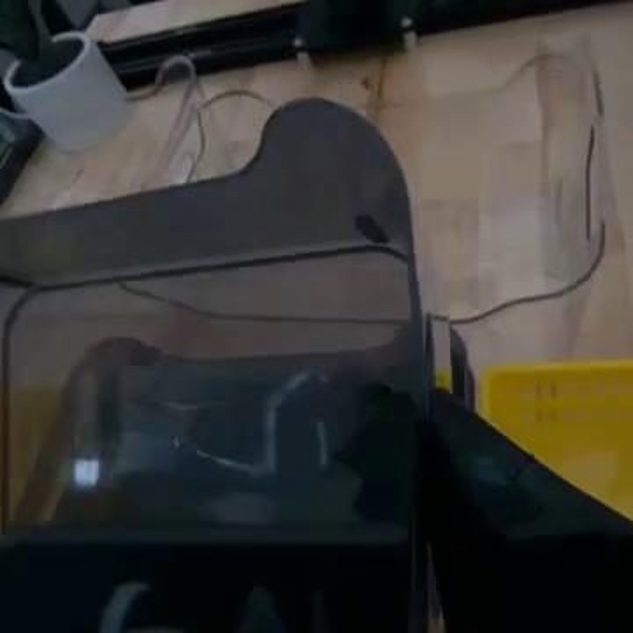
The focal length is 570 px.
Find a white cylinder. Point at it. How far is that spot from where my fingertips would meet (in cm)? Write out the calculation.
Where the fingertips would meet: at (422, 421), depth: about 11.0 cm
White cylinder: at (74, 104), depth: about 57.1 cm
Ahead = object depth - fingertip depth = 57.1 - 11.0 = 46.1 cm
Right of the fingertips: about -30.9 cm
Down from the fingertips: about -23.9 cm
Distance = sqrt(ahead^2 + right^2 + down^2) = sqrt(46.1^2 + (-30.9)^2 + (-23.9)^2) = 60.4 cm
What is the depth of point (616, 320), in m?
0.339
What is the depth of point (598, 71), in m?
0.469
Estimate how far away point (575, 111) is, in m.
0.447
